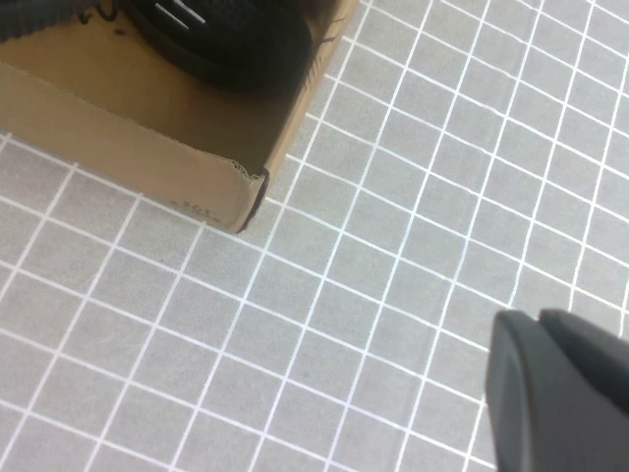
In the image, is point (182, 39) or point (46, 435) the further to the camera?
point (182, 39)

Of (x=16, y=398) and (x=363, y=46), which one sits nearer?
(x=16, y=398)

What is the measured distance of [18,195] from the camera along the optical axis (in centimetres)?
40.1

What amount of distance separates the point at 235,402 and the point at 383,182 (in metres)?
0.20

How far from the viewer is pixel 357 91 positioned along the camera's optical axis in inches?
19.04

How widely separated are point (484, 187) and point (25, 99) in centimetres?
34.1

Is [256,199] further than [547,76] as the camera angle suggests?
No

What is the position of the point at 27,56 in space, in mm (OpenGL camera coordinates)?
(-198, 132, -423)

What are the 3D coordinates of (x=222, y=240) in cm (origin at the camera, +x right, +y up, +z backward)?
(-6.1, 0.1, -42.7)

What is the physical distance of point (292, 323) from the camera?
0.42 m

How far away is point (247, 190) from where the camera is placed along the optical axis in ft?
1.06

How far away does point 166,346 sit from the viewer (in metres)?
0.40

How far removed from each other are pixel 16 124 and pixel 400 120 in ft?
0.93

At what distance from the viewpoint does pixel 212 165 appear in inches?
12.36

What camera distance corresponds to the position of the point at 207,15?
0.41 meters

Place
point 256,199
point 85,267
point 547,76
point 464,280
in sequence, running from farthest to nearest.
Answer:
point 547,76 → point 464,280 → point 85,267 → point 256,199

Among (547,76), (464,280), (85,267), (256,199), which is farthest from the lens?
(547,76)

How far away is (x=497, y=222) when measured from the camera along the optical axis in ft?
1.58

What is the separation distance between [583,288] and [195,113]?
0.34 meters

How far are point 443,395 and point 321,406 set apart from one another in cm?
9.3

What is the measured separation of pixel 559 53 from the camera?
1.761 feet

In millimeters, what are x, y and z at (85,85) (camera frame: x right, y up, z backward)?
(-158, 113, -426)

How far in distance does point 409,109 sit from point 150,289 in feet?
0.83
